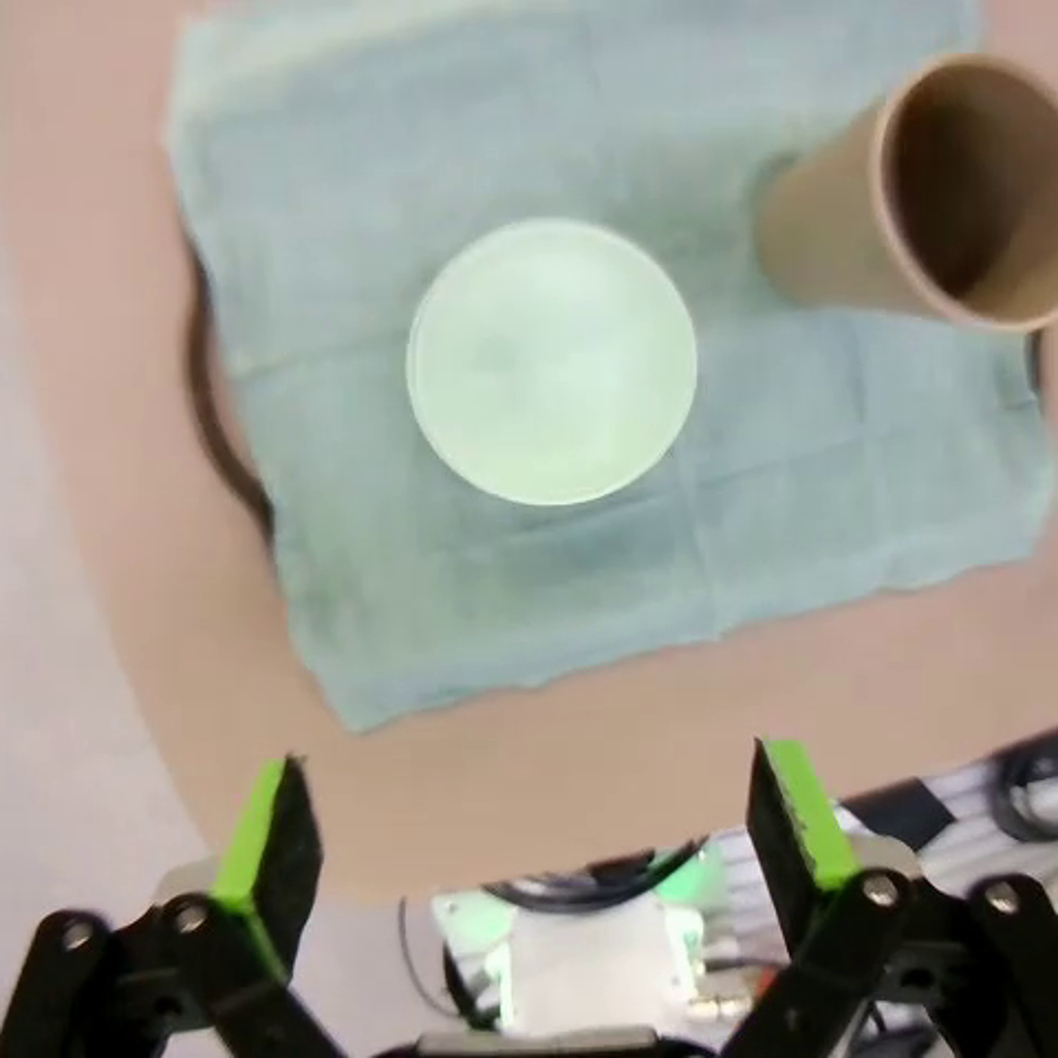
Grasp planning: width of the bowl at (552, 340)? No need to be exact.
Around 12 cm

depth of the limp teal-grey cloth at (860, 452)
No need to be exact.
Around 38 cm

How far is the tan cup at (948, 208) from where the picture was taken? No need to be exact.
Around 28 cm

